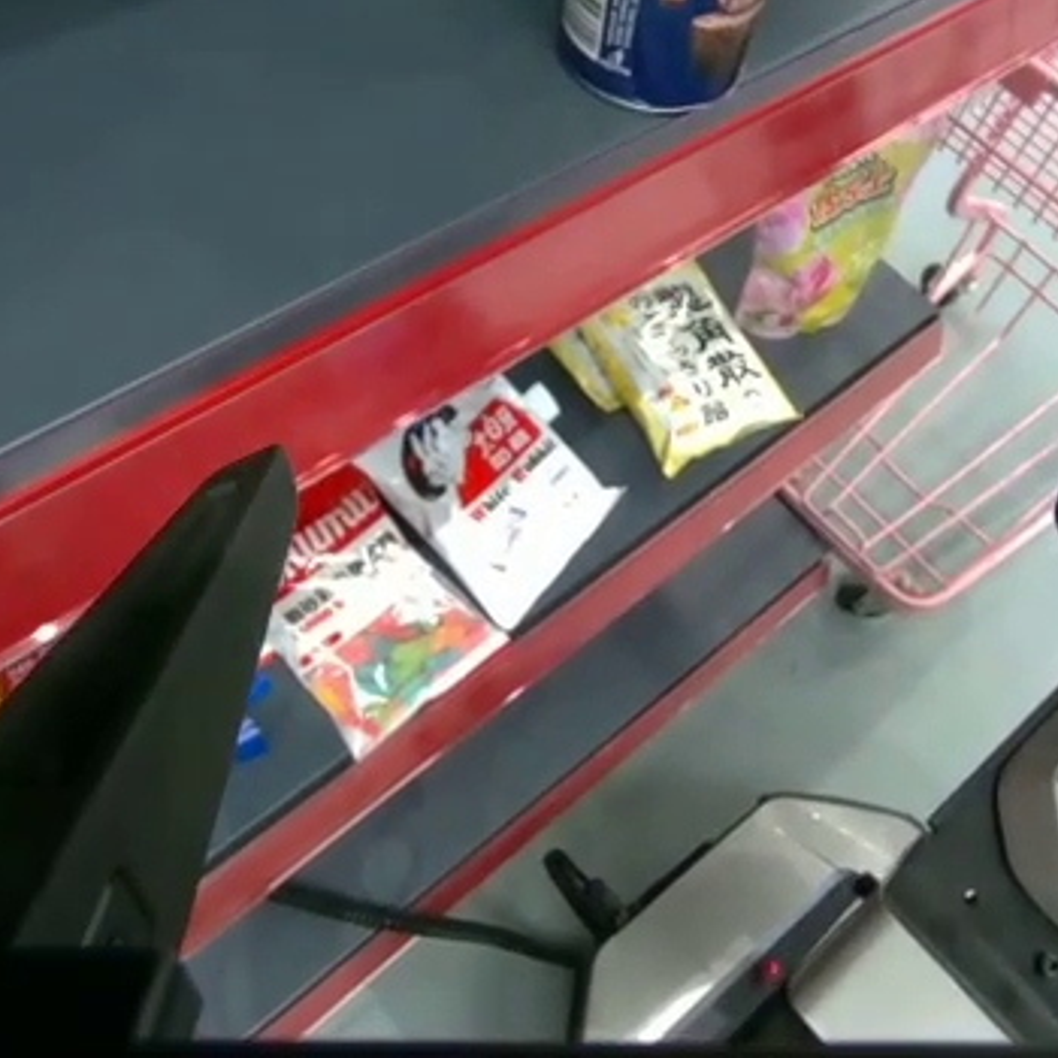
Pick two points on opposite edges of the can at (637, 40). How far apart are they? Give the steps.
Real size ~ 6.1 cm
Endpoints: (560, 40), (748, 40)
Apparent size = 748 - 560 = 188 px
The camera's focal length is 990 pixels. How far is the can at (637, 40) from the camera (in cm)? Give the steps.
Depth = focal length * real size / apparent size = 990 * 6.1 / 188 = 32.1 cm
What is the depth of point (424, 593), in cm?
65.7
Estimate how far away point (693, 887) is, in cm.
91.9
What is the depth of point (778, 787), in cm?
123.8
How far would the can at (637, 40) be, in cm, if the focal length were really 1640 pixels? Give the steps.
Depth = focal length * real size / apparent size = 1640 * 6.1 / 188 = 53.2 cm
